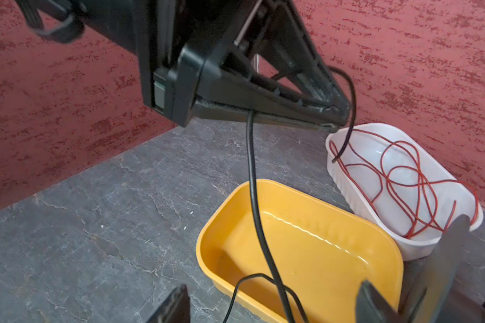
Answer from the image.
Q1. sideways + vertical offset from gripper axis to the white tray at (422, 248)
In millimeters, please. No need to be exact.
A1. right: 205 millimeters, down: 177 millimeters

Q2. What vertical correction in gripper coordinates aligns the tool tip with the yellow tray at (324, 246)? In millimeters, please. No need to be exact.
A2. down: 217 millimeters

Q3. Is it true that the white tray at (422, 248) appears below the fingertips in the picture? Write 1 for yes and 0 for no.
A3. 0

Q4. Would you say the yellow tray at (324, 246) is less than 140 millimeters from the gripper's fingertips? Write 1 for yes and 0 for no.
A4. 0

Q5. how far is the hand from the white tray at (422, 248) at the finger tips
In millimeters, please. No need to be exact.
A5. roughly 331 millimeters

